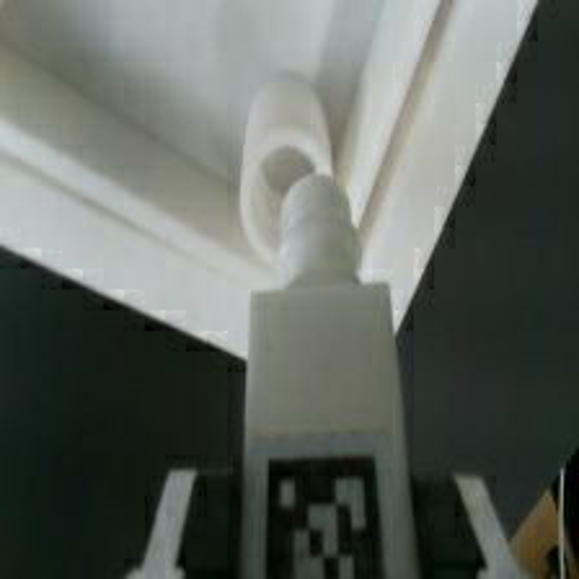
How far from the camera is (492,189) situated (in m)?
0.174

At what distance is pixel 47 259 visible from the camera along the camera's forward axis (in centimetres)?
14.3

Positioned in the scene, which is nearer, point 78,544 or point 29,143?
point 29,143

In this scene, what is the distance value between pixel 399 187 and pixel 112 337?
138mm

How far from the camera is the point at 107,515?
0.242 meters

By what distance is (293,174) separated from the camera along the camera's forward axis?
0.540 ft

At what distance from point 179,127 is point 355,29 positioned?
0.227 feet

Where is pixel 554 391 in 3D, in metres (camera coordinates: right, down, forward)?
(0.138, 0.032, 0.217)

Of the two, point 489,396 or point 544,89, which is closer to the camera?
point 544,89

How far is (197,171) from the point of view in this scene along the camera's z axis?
15.9cm

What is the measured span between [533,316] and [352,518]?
169 mm

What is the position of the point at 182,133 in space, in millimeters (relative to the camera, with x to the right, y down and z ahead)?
(-43, -33, 158)

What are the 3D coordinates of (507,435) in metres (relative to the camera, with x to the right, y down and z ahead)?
(0.119, 0.047, 0.228)

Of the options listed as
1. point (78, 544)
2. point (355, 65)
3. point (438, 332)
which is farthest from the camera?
point (78, 544)

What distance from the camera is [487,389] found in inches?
8.47

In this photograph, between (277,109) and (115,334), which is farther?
(115,334)

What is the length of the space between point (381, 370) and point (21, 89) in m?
0.132

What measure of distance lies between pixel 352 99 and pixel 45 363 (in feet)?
0.530

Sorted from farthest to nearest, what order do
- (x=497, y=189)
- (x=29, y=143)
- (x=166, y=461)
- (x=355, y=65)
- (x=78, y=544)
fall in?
(x=78, y=544)
(x=166, y=461)
(x=497, y=189)
(x=355, y=65)
(x=29, y=143)

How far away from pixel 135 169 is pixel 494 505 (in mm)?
230

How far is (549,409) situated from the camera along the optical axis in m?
0.222

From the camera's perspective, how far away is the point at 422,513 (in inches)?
2.97

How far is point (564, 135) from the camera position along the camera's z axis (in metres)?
0.167
